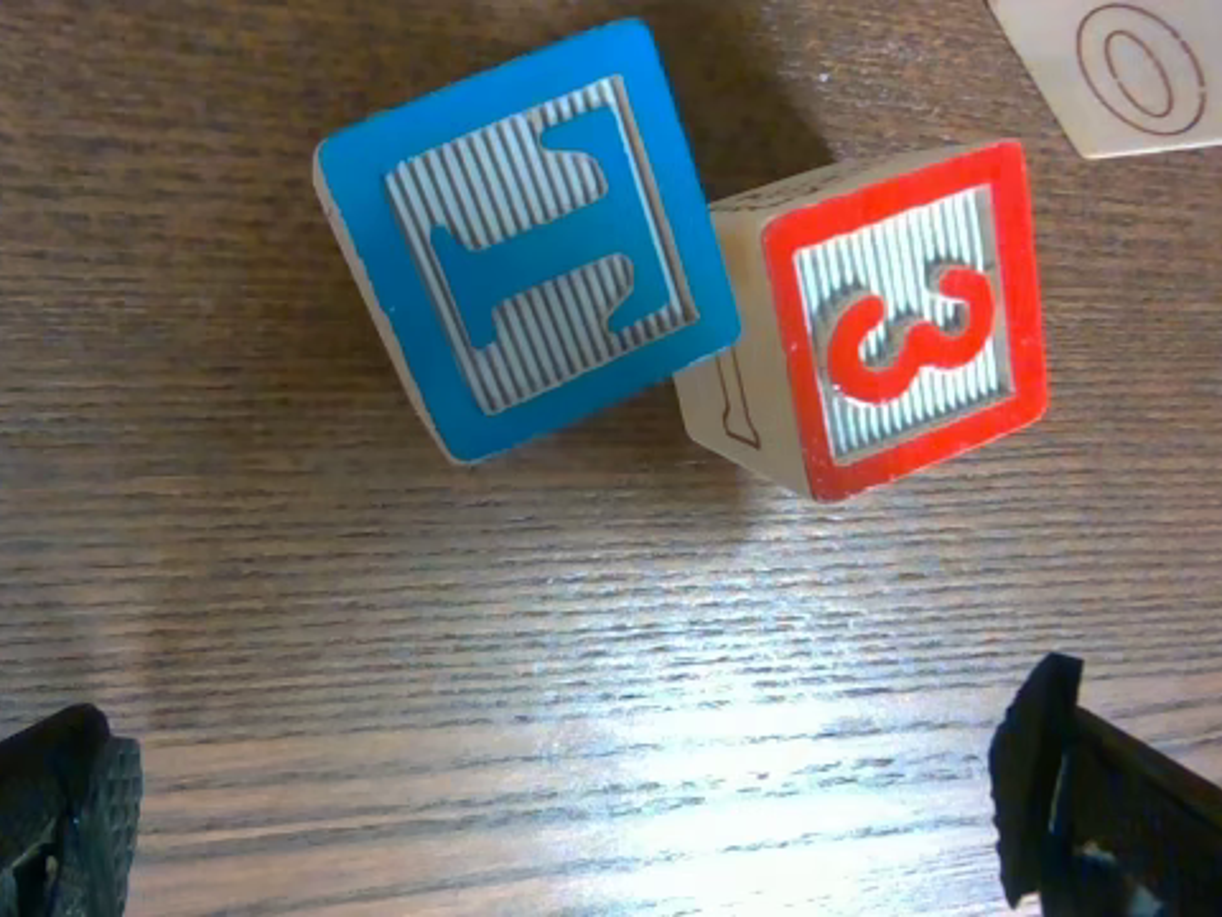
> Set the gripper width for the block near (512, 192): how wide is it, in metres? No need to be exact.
Approximately 0.03 metres
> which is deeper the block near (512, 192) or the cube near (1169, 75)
The cube
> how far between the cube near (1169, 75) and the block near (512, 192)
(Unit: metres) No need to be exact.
Approximately 0.09 metres
